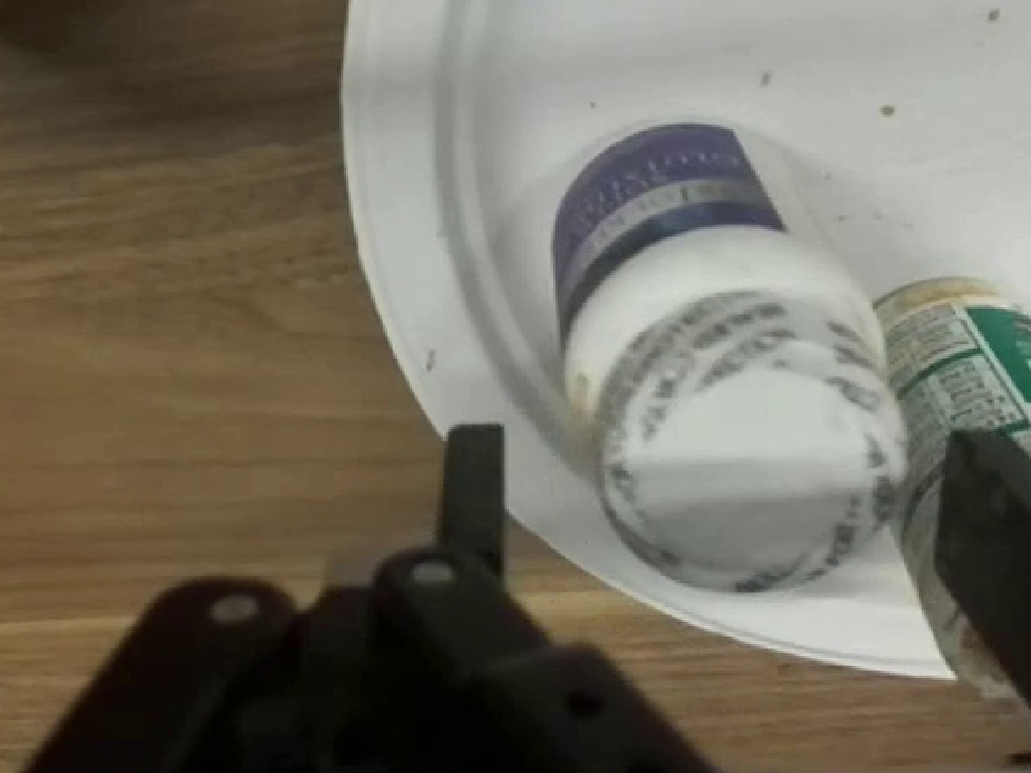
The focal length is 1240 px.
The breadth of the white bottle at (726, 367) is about 4cm.
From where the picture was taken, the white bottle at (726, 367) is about 16cm away.
